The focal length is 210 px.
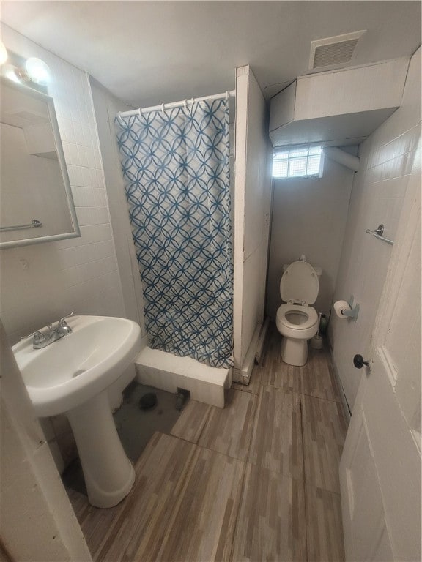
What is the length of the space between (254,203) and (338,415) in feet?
5.44

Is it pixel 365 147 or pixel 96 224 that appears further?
pixel 365 147

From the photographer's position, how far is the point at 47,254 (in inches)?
43.2

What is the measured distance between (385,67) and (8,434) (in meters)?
2.05

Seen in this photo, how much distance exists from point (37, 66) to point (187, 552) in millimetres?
2279

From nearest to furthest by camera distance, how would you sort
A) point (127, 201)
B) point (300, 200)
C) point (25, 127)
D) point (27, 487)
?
point (27, 487) < point (25, 127) < point (127, 201) < point (300, 200)

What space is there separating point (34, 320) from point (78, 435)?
60cm

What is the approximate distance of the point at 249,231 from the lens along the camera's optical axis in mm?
1480

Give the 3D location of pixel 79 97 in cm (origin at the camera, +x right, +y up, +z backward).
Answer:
(-74, 103, -119)

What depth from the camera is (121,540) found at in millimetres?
982

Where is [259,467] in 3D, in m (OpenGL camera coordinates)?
(0.28, -1.09, -1.23)

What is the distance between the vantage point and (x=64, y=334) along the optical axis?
104 centimetres

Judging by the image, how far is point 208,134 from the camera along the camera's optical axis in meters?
1.26

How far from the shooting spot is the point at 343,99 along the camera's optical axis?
122 centimetres

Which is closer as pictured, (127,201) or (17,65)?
(17,65)

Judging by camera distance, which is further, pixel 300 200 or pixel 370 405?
pixel 300 200

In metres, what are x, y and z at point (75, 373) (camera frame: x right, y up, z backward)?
(-0.66, -0.45, -1.03)

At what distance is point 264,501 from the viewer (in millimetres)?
1095

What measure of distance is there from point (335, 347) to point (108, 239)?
2147mm

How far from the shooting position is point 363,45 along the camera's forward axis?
3.32 ft

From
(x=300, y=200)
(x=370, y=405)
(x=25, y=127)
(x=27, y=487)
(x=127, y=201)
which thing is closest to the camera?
(x=27, y=487)

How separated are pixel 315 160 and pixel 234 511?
8.64 ft

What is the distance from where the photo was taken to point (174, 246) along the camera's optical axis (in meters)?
1.54
